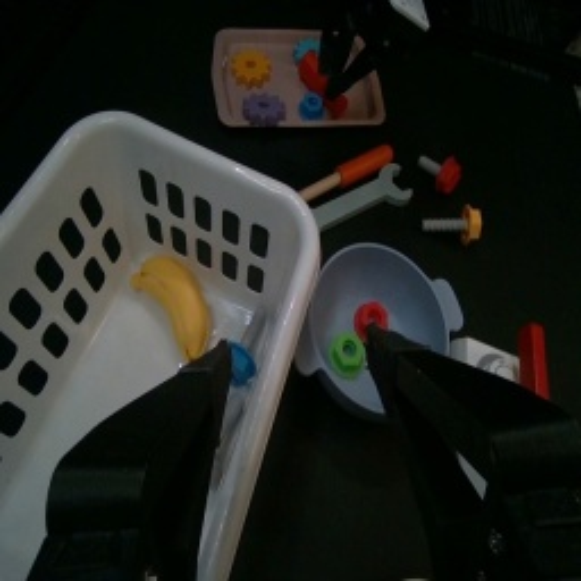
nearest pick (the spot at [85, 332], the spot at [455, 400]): the spot at [455, 400]
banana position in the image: [178, 307]
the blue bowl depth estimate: 36 centimeters
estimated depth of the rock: rock not found
